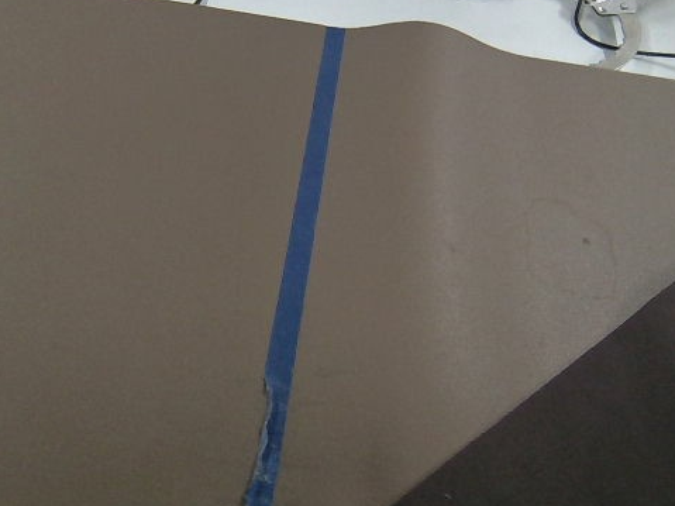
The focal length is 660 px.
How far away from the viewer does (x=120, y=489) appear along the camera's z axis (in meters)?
0.210

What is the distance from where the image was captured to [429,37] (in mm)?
338

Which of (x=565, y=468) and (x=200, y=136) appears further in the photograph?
(x=200, y=136)

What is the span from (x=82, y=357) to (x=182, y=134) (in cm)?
11.1

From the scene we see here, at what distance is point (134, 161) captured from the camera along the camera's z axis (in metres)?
0.282

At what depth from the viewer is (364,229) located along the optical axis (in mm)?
275

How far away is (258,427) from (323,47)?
0.653ft

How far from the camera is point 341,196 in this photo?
0.283 meters

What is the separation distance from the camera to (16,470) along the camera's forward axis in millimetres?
210

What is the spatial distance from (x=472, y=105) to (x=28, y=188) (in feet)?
0.679

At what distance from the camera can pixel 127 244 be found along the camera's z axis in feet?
0.852

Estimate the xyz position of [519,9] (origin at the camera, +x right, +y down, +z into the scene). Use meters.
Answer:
(0.151, -0.203, 0.540)

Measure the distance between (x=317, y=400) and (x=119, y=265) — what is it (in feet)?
0.307

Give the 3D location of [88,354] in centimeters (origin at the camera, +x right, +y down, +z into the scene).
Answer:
(-8.9, 3.6, 23.4)

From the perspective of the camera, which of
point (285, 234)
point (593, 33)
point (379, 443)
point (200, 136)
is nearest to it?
point (379, 443)

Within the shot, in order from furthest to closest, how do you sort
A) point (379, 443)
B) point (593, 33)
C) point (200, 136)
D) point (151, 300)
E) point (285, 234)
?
point (593, 33), point (200, 136), point (285, 234), point (151, 300), point (379, 443)

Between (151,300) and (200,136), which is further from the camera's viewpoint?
(200,136)

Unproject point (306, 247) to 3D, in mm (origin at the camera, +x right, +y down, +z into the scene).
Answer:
(-13, -2, 268)

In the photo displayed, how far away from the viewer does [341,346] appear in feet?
0.806

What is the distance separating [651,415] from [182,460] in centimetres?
16.9

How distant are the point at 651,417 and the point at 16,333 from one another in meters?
0.233

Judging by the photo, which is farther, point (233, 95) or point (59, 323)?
point (233, 95)

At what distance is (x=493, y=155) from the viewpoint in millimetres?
306
